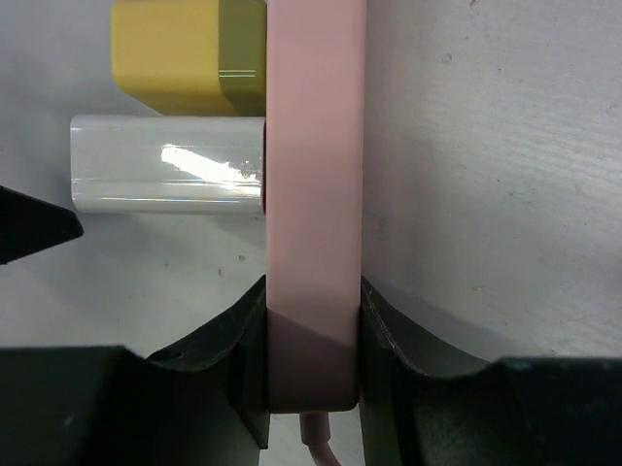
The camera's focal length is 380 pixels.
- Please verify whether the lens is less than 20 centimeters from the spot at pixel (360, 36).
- Yes.
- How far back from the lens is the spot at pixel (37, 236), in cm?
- About 18 centimeters.
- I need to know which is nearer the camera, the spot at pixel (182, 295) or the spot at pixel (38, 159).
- The spot at pixel (182, 295).
